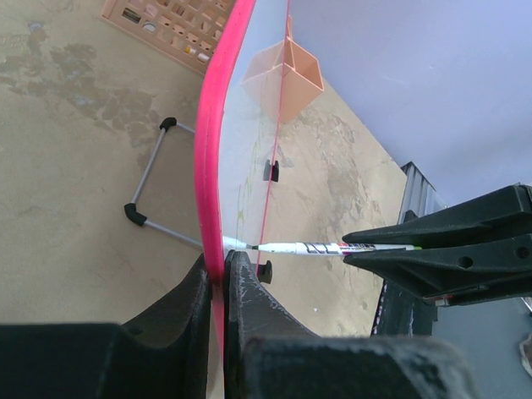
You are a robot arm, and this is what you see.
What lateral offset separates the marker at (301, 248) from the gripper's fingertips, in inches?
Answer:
It's 2.0 in right.
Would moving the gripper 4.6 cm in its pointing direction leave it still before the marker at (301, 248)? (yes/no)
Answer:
Yes
